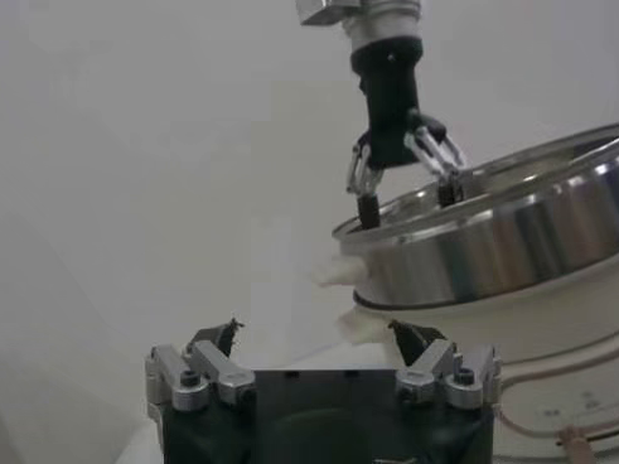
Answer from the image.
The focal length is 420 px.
Looking through the camera, the surface at (450, 110) is about 0.739 m away.
The surface at (550, 358) has a depth from the camera of 0.298 m.
Along the camera's viewing axis, the surface at (608, 198) is 0.280 m out.
The surface at (102, 315) lies at roughly 0.697 m from the camera.
Depth comparison of the surface at (238, 104) and the surface at (578, 428): the farther is the surface at (238, 104).
